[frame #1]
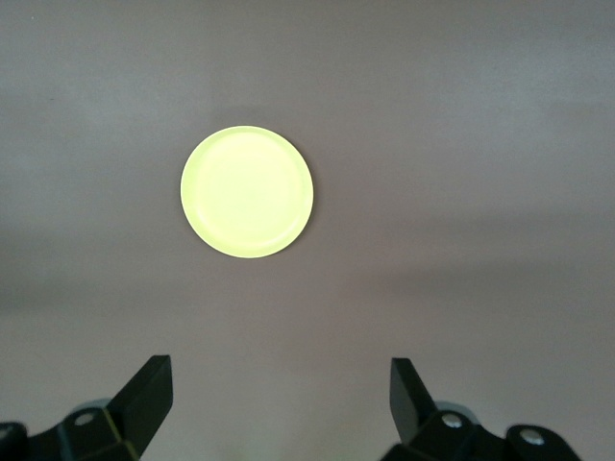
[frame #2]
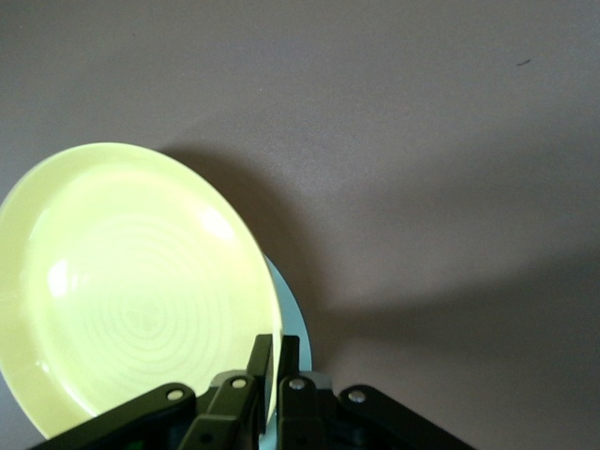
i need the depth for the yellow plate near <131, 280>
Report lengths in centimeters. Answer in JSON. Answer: {"estimate_cm": 20.9}
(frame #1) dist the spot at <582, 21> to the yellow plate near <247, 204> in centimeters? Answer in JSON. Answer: {"estimate_cm": 50.7}
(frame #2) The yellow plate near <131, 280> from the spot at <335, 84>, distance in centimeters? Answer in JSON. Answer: {"estimate_cm": 15.6}
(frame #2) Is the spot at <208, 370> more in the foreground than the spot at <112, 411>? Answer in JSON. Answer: {"estimate": false}
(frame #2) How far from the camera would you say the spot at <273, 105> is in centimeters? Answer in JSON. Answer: {"estimate_cm": 19.2}
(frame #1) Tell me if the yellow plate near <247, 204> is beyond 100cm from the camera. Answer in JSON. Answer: {"estimate": false}
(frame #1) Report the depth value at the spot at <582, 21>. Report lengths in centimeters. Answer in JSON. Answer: {"estimate_cm": 48.3}
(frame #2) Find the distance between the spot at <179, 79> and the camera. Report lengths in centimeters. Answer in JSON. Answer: {"estimate_cm": 20.6}
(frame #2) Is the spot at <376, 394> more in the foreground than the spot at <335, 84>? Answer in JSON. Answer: {"estimate": true}
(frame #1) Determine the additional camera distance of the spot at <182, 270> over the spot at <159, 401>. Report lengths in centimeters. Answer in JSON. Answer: {"estimate_cm": 42.2}
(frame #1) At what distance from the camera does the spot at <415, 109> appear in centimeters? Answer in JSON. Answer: {"estimate_cm": 50.8}
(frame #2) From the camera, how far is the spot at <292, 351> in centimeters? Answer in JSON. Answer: {"estimate_cm": 14.2}
